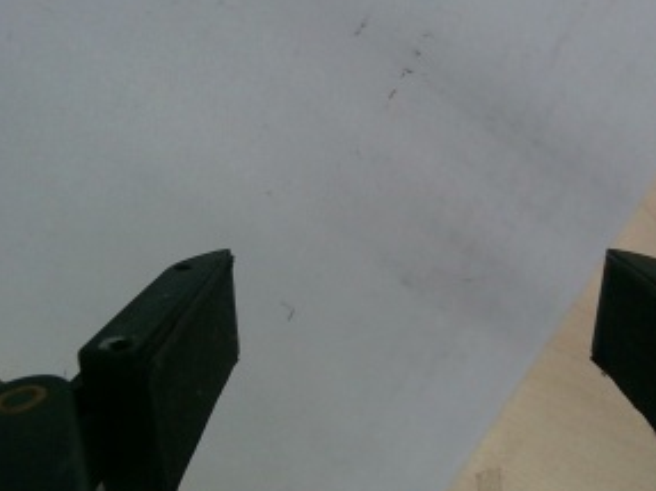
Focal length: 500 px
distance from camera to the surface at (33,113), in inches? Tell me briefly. Roughly 9 inches from the viewpoint.
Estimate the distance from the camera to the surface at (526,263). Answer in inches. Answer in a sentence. The camera is 8 inches from the surface at (526,263).
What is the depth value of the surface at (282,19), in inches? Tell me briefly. Roughly 9 inches.
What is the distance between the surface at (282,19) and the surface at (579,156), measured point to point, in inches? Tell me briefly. Approximately 6 inches.
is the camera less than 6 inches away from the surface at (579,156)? no
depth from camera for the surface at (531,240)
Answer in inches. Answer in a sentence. Its depth is about 8 inches.
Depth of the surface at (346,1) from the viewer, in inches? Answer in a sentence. That's 8 inches.
